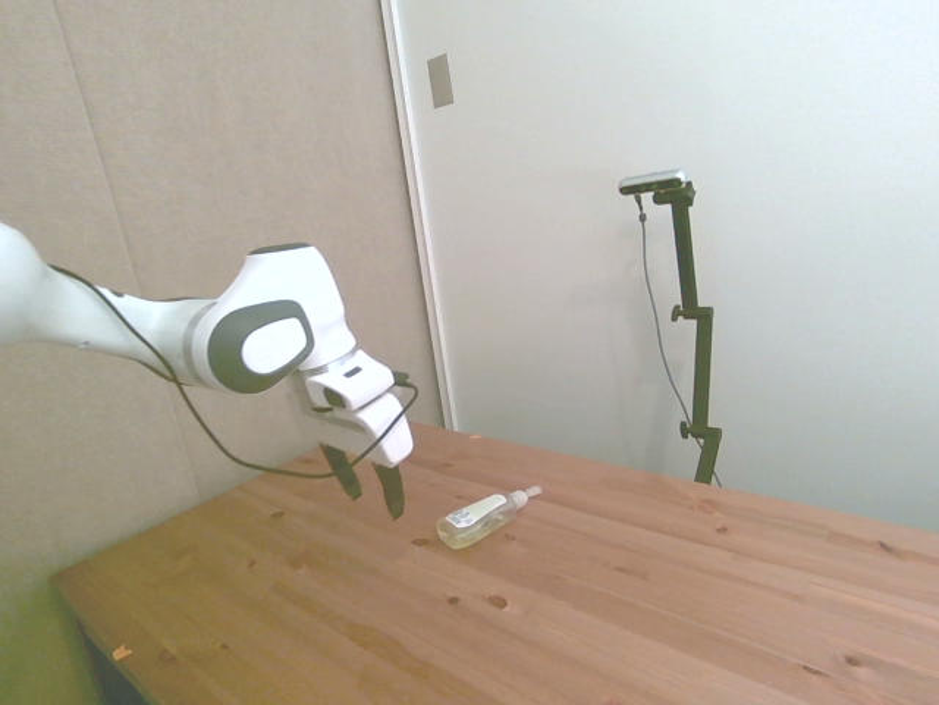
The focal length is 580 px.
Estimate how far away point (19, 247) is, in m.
0.411
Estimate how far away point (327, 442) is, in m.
0.754
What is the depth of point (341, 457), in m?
0.758
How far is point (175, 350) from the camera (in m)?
0.589
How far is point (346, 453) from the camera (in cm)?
76.4
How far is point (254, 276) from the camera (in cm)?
58.8
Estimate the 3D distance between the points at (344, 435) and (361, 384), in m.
0.101
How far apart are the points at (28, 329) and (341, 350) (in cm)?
28.2
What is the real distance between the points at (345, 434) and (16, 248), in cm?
37.1
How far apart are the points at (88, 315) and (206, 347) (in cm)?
11.2
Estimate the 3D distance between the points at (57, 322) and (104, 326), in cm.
4.9
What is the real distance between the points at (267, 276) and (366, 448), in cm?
22.2
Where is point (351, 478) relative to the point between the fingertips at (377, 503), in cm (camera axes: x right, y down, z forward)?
-3.8, -3.0, 1.5
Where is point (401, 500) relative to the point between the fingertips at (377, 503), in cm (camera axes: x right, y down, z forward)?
3.5, -1.4, -3.8
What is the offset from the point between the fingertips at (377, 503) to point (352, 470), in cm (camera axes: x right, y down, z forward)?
-3.6, -3.9, 1.5
